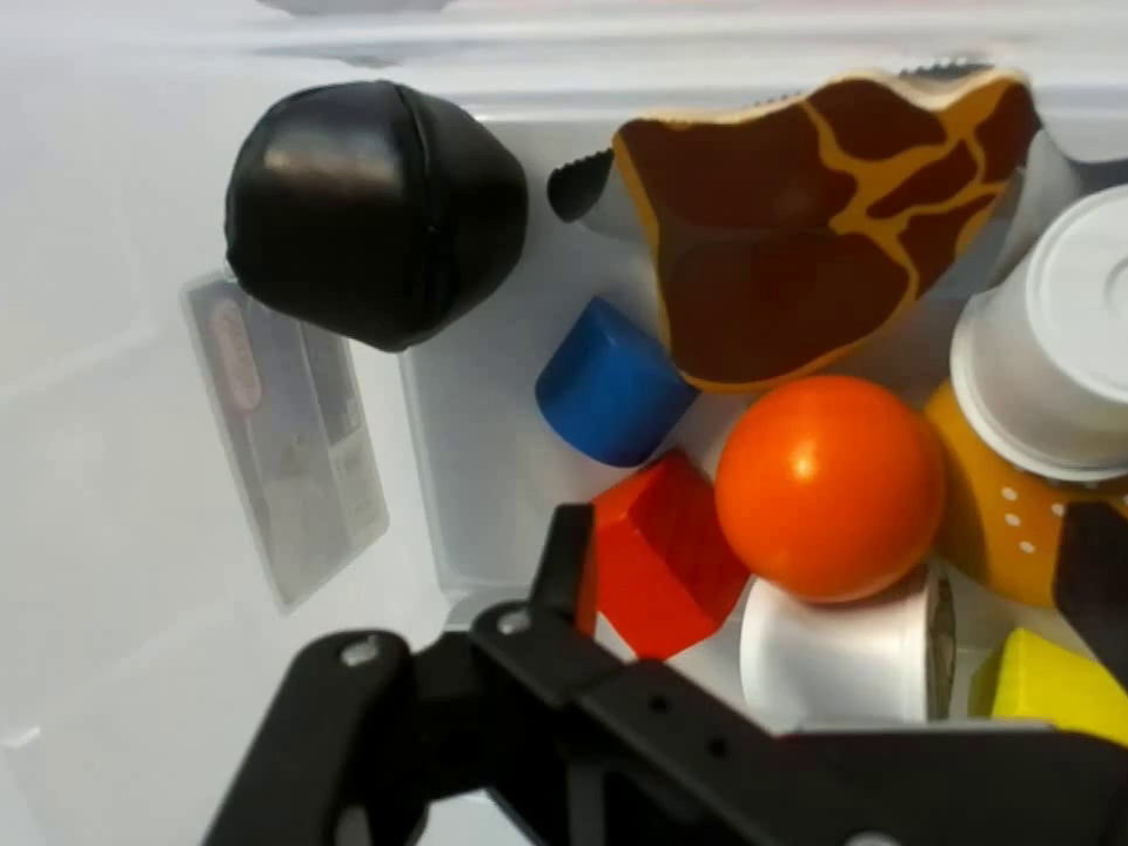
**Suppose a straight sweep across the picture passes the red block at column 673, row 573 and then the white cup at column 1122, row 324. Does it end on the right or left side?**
right

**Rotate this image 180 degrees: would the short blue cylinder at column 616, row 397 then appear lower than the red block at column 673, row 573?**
yes

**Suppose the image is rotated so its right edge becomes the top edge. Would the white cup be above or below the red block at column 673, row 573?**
above

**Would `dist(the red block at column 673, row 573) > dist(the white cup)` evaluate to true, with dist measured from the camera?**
yes

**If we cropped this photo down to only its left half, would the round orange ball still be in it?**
no

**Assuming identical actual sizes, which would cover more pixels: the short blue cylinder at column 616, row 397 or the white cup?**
the white cup

